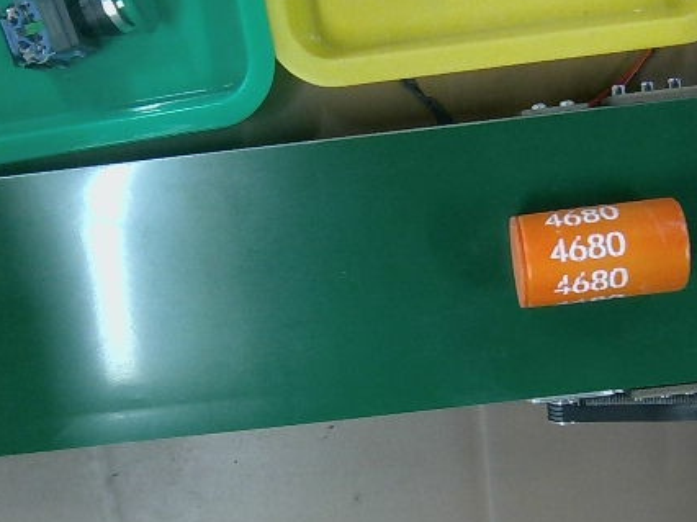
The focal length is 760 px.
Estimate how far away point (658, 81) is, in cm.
44.6
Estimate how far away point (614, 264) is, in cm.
36.9
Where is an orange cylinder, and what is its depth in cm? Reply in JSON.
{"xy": [612, 251], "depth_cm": 36.8}
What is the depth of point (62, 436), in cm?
41.4
